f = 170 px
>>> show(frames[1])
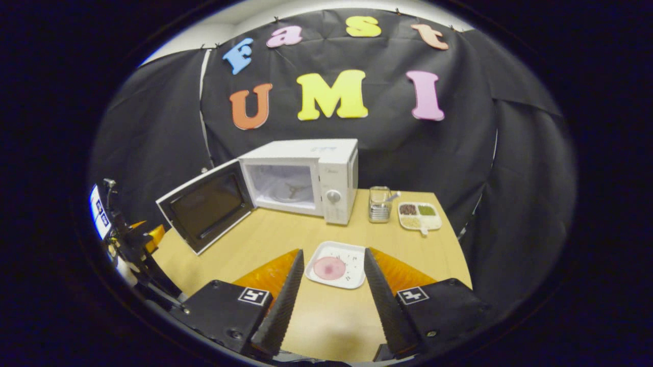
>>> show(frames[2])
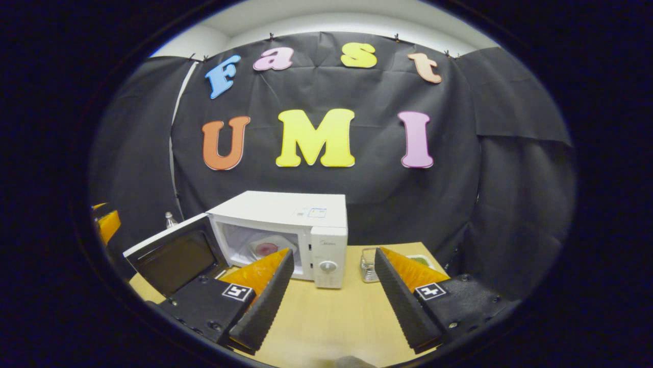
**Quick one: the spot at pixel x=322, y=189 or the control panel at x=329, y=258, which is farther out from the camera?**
The spot at pixel x=322, y=189, I'd say.

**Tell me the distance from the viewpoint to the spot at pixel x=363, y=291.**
Somewhere near 15.8 inches.

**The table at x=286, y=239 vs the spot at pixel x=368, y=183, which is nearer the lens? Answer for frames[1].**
The table at x=286, y=239 is nearer the lens.

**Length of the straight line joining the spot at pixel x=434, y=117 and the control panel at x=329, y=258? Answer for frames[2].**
It comes to 35.4 inches.

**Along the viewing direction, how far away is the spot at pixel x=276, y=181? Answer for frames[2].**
Close to 30.8 inches.

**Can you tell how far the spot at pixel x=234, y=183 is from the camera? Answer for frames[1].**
Approximately 21.2 inches.

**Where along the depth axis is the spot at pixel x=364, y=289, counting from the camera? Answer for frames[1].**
It's 12.1 inches away.

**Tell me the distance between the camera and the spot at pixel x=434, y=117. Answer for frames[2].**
Somewhere near 26.0 inches.

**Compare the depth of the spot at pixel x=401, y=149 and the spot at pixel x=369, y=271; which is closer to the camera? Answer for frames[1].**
The spot at pixel x=369, y=271, I think.

